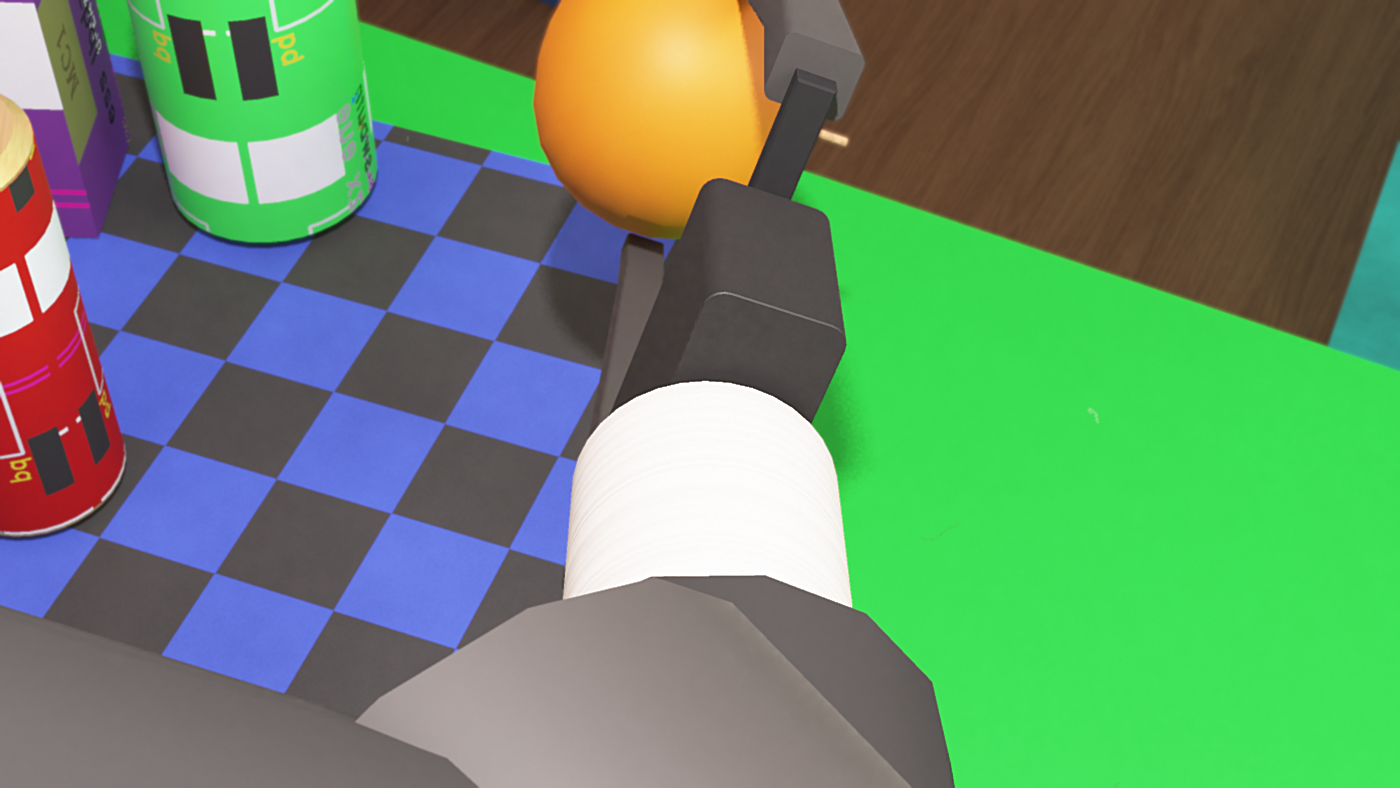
(1) depth of point [672, 269]
In centimetres, please. Return JSON.
Solution: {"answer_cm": 40.6}
(2) depth of point [745, 47]
In centimetres, please. Return JSON.
Solution: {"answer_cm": 50.6}
(3) depth of point [463, 529]
In centimetres, please. Return JSON.
Solution: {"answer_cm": 61.2}
(4) depth of point [373, 38]
In centimetres, please. Return JSON.
Solution: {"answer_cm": 77.1}
